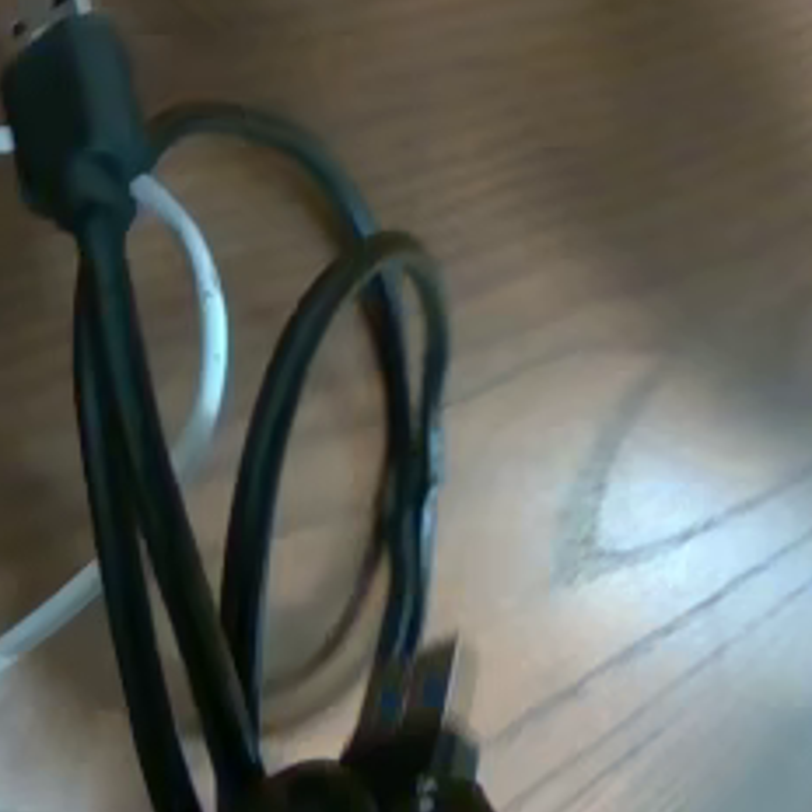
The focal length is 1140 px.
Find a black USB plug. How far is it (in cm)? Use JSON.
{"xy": [68, 78], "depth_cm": 12.3}
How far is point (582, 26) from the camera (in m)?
0.25
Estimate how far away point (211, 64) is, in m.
0.18
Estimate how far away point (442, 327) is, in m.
0.23
